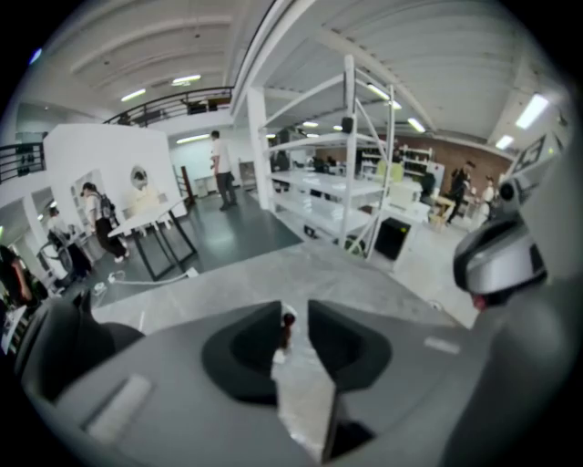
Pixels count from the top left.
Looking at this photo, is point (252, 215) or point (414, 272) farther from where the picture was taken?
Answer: Point (252, 215).
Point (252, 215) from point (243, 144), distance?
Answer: About 4.09 metres.
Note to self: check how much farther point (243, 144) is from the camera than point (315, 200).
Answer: About 2.71 metres.
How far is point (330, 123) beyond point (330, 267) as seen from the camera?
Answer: About 3.94 metres.
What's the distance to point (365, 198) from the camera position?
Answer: About 3.40 metres.
